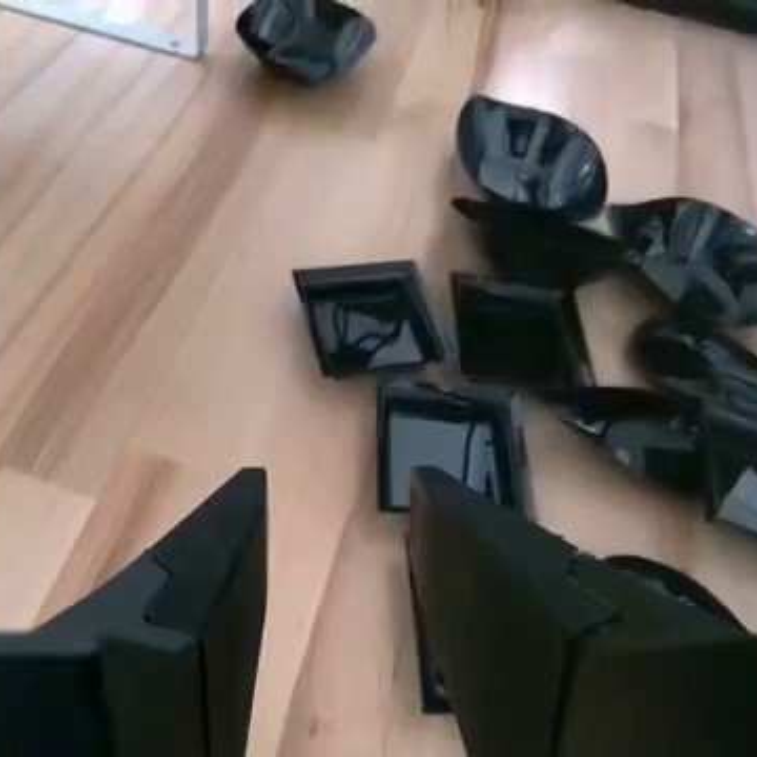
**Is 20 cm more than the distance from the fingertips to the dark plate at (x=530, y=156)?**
No.

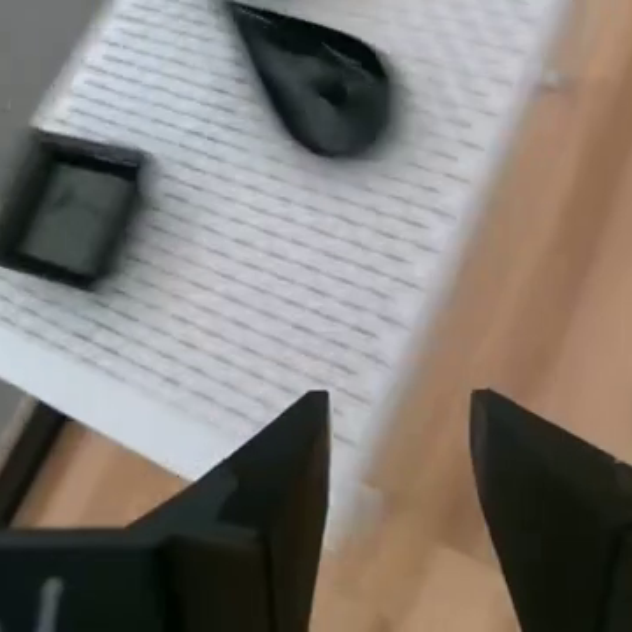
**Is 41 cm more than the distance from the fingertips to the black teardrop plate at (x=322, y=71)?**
Yes.

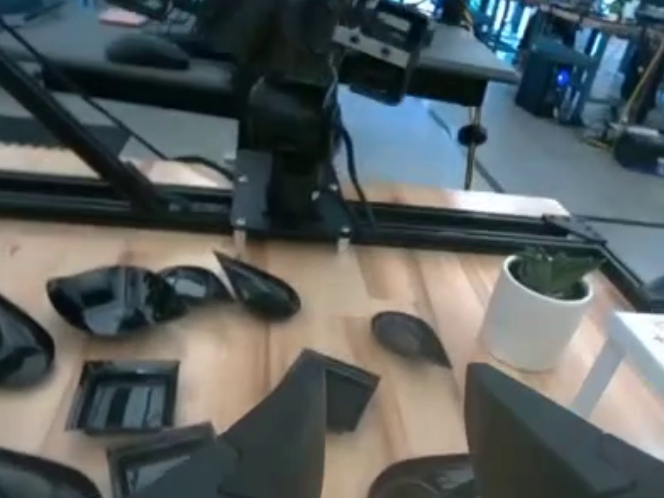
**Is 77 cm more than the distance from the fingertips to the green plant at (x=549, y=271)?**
Yes.

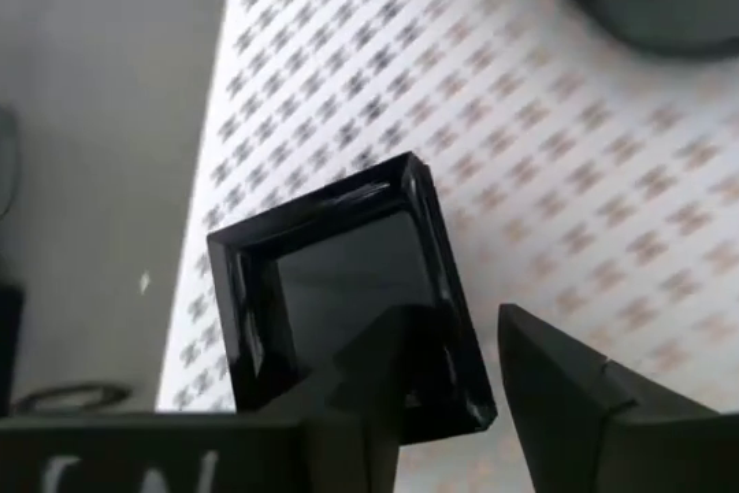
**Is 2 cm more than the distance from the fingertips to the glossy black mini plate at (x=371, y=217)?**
No.

